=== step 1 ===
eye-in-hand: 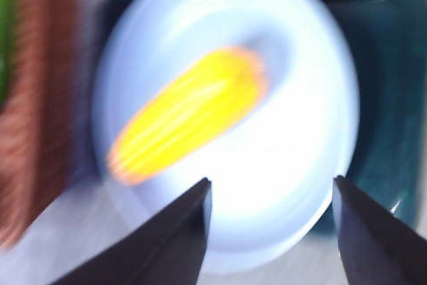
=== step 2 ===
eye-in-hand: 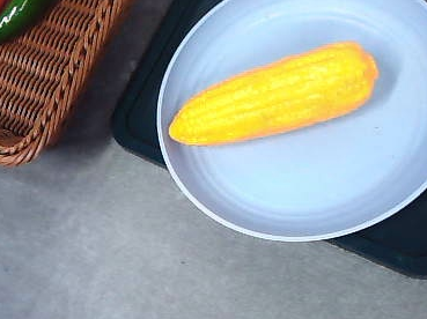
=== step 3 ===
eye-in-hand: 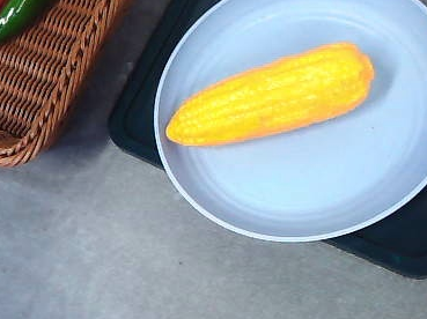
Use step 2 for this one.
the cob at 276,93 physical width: 0.044 meters
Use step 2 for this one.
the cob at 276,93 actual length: 0.137 meters
